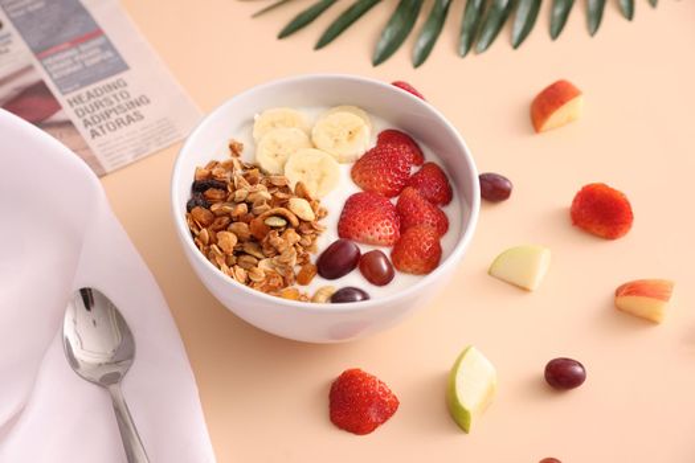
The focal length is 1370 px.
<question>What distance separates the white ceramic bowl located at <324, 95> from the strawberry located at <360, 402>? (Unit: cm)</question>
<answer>about 16.2 centimeters</answer>
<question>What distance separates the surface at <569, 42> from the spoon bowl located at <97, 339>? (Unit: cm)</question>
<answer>about 34.3 centimeters</answer>
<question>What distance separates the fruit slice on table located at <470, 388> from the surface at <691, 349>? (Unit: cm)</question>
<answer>about 11.5 centimeters</answer>
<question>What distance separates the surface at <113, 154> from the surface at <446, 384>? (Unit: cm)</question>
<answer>about 22.7 centimeters</answer>
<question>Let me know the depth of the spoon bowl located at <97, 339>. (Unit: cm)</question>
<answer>about 64.2 centimeters</answer>
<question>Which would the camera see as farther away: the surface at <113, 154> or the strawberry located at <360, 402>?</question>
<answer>the surface at <113, 154></answer>
